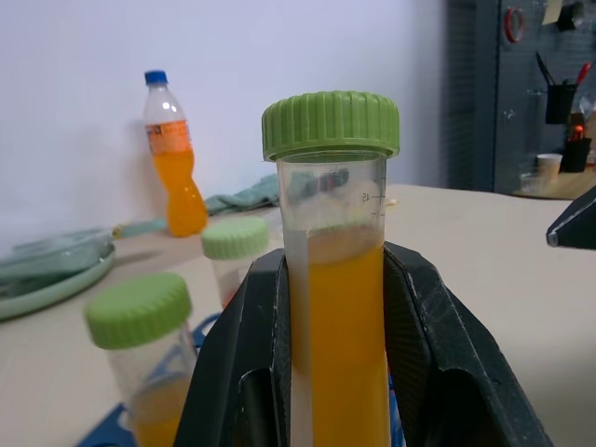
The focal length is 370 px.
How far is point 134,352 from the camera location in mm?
130

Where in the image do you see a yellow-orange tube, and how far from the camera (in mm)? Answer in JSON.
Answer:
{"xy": [337, 306], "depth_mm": 84}

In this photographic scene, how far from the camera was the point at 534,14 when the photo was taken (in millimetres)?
1032

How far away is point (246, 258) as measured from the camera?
19.3cm

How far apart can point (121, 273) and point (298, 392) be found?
46.1 centimetres

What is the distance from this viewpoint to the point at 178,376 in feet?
0.457

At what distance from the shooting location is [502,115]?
3.423ft

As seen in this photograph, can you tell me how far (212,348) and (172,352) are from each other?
8.3 cm

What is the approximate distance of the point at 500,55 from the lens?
3.215 ft

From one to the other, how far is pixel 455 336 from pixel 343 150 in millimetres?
43

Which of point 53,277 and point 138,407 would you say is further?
point 53,277

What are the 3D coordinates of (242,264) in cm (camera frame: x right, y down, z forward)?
(-2.9, 2.0, 19.4)

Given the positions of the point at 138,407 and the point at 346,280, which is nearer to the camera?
the point at 346,280

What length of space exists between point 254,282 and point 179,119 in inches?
21.19

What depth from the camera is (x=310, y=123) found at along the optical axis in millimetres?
78

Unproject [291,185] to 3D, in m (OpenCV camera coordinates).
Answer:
(-0.002, -0.009, 0.086)

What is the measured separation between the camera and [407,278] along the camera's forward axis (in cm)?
7.5

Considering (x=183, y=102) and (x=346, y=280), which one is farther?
(x=183, y=102)
